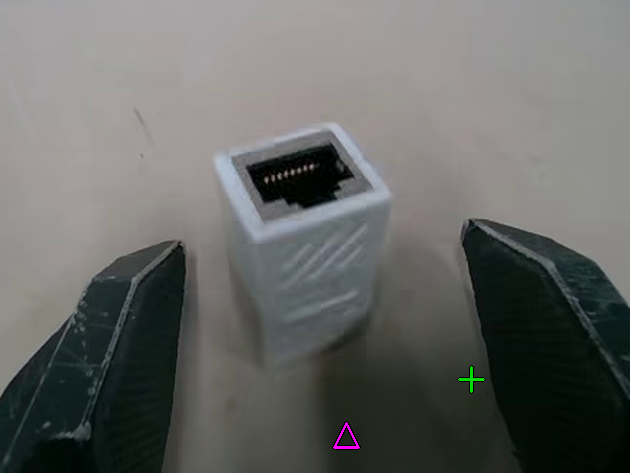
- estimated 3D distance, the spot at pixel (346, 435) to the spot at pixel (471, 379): 2.3 cm
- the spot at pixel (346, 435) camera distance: 9.1 cm
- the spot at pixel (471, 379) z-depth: 9.7 cm
